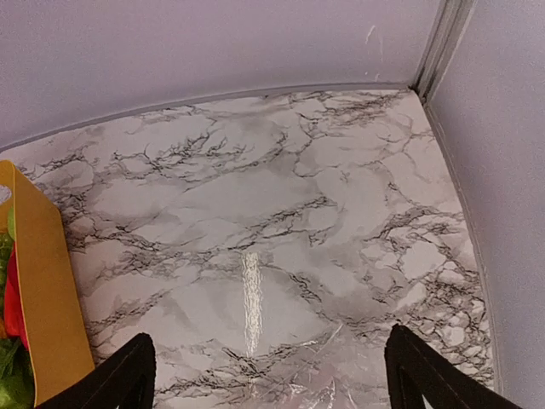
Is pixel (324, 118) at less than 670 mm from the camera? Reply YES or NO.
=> YES
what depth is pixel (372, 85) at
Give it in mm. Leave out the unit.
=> 411
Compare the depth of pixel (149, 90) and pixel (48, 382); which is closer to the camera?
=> pixel (48, 382)
